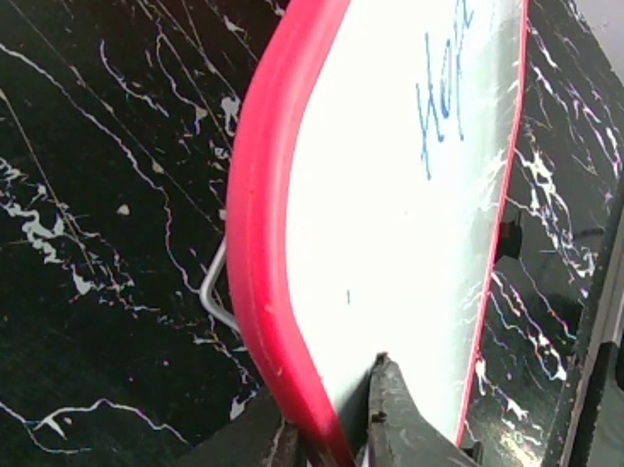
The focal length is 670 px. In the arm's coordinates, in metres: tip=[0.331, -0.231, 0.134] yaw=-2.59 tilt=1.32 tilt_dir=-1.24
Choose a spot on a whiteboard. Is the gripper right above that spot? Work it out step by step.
Whiteboard: at (381, 116)
Going straight down, the gripper lands at: (104, 440)
Offset right in the picture ≈ -0.018 m, ignoring height (the point only appears right of the landing spot because of the viewpoint)
Offset up in the picture ≈ 0.042 m
Picture right, in the arm's axes = (cos(yaw), sin(yaw)) = (cos(-2.59), sin(-2.59)) = (-0.852, -0.524)
Picture up, in the arm's axes = (-sin(yaw), cos(yaw)) = (0.524, -0.852)
Move = offset right × picture right + offset up × picture up = -0.018 × (-0.852, -0.524) + 0.042 × (0.524, -0.852) = (0.037, -0.026) m
Goal = tip + move = (0.331, -0.231) + (0.037, -0.026) = (0.368, -0.257) m
Length of the move = √(0.037² + (-0.026)²) = 0.045 m
Lined up (within 0.02 m)? 0.045 ≥ 0.02, so no
